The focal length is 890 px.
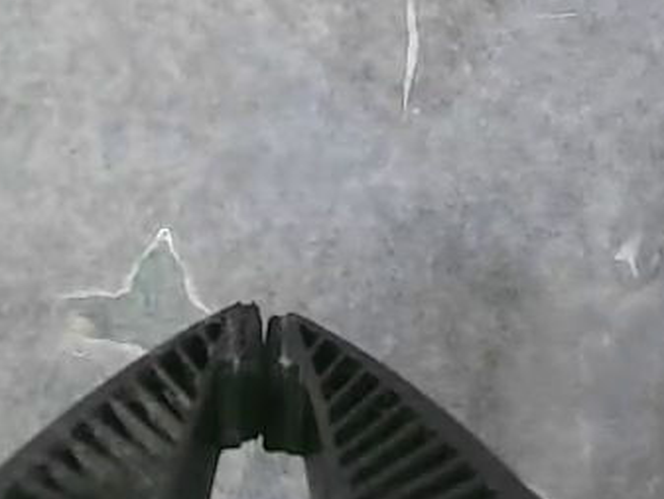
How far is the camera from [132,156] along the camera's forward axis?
186mm

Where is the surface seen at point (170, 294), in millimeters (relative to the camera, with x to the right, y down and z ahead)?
(-32, 9, 177)

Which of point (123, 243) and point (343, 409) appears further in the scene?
point (123, 243)

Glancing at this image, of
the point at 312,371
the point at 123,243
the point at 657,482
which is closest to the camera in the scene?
the point at 312,371

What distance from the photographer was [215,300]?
175mm

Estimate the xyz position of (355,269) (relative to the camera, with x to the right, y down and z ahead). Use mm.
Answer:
(5, 4, 174)

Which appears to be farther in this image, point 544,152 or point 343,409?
point 544,152

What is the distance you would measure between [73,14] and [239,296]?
0.253 feet

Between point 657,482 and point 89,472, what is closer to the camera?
point 89,472

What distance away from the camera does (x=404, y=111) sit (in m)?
0.182

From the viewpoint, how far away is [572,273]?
6.69 inches

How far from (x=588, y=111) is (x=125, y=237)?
0.316 ft

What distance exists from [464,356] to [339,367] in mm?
55

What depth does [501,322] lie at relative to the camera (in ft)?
0.554

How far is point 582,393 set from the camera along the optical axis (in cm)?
16.4

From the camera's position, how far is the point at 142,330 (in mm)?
175

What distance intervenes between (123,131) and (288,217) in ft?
0.136

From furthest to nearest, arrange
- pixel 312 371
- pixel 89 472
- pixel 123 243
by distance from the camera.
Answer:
1. pixel 123 243
2. pixel 312 371
3. pixel 89 472

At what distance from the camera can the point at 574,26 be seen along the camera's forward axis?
0.604 ft

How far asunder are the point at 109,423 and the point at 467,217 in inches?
3.60

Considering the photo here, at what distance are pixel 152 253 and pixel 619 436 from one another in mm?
94

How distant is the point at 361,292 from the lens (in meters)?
0.173

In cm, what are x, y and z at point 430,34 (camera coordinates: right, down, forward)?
(2.1, -4.5, 18.7)
